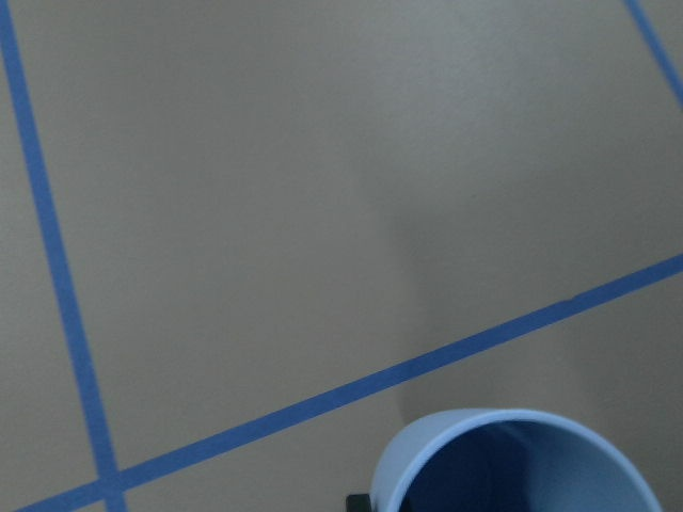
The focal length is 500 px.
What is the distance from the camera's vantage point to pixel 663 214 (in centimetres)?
31.0

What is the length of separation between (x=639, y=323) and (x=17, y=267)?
358 millimetres

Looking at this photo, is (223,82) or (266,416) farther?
(223,82)

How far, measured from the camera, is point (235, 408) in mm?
266

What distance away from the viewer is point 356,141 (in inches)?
12.09

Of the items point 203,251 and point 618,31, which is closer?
point 203,251

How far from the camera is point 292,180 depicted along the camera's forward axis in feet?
0.98

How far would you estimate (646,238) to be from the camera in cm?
30.6

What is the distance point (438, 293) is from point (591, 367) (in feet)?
0.32

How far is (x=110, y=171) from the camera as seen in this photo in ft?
0.95

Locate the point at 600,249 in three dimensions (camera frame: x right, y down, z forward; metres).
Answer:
(0.157, -0.006, 0.302)

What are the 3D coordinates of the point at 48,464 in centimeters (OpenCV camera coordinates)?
(-15.0, 10.5, 25.3)

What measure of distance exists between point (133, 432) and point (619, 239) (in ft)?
0.99

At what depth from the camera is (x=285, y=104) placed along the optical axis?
309mm

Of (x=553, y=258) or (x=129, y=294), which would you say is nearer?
(x=129, y=294)

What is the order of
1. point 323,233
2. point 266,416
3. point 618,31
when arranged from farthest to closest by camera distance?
point 618,31
point 323,233
point 266,416

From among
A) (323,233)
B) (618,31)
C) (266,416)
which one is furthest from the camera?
(618,31)

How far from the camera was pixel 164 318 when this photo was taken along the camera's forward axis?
274mm

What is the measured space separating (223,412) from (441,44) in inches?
10.45

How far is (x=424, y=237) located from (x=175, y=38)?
0.659ft

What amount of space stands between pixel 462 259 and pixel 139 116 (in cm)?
21.3

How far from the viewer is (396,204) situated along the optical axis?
299 millimetres

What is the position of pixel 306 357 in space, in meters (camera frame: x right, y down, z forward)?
(-0.019, 0.055, 0.275)
